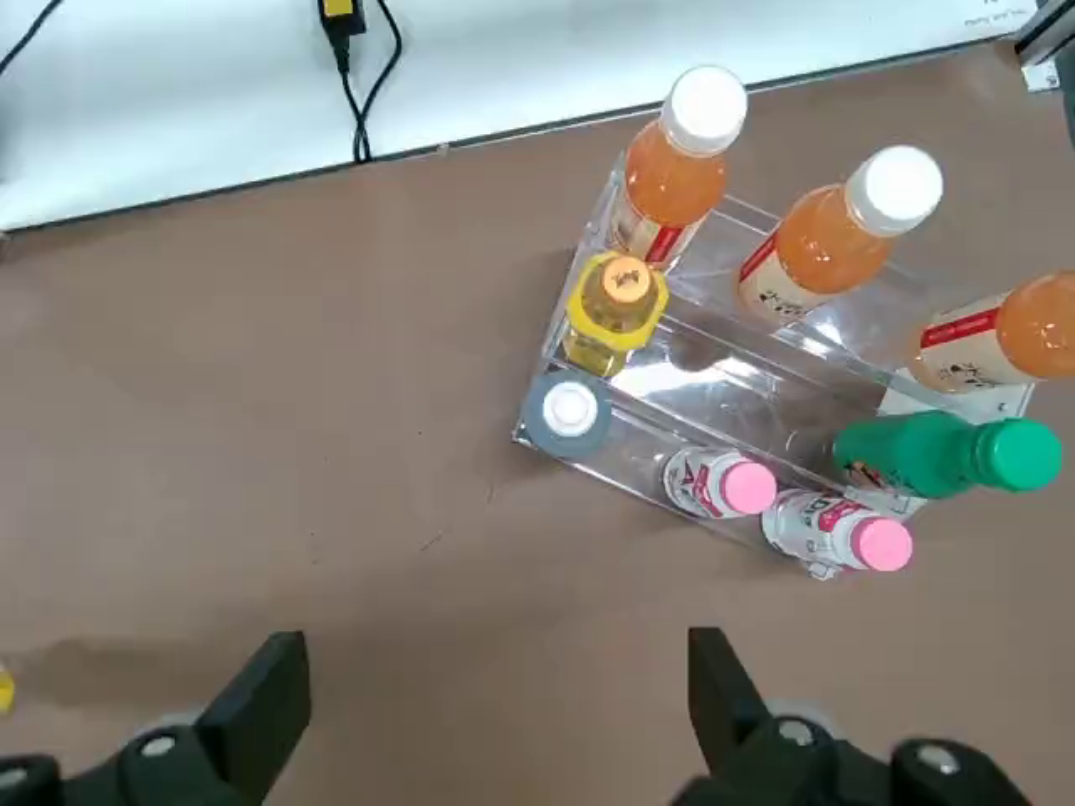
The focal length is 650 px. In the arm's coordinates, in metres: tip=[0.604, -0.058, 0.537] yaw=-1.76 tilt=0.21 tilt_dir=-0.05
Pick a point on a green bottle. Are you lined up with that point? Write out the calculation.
Green bottle: pixel (928, 454)
Going straight down, the gripper lands at: (549, 504)
Gap right in the picture ≈ 0.271 m
Gap up in the picture ≈ 0.045 m
Picture right, in the arm's axes = (cos(yaw), sin(yaw)) = (cos(-1.76), sin(-1.76)) = (-0.188, -0.982)
Picture up, in the arm's axes = (-sin(yaw), cos(yaw)) = (0.982, -0.188)
Move = gap right × picture right + gap up × picture up = 0.271 × (-0.188, -0.982) + 0.045 × (0.982, -0.188) = (-0.007, -0.275) m
Goal = tip + move = (0.604, -0.058) + (-0.007, -0.275) = (0.597, -0.333) m
Distance to move = √((-0.007)² + (-0.275)²) = 0.275 m
Lined up (within 0.02 m)? 0.275 ≥ 0.02, so no
